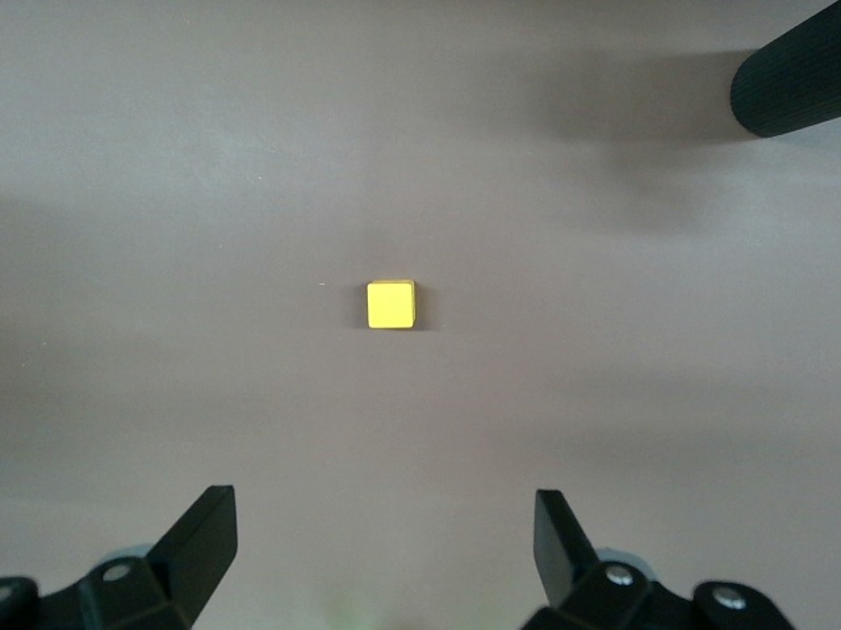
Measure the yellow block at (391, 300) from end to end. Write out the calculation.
Physical size ≈ 5.3 cm
Edges: (391, 280), (391, 327)
Size in the image = 327 - 280 = 47 px
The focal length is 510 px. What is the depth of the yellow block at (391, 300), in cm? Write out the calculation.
Depth = focal length · physical size / size in the image = 510 · 5.3 / 47 = 57.5 cm
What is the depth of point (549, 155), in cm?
57.9
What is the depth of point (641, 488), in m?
0.64
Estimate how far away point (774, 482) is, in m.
0.63
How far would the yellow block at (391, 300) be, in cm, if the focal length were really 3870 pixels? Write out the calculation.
Depth = focal length · physical size / size in the image = 3870 · 5.3 / 47 = 436.4 cm
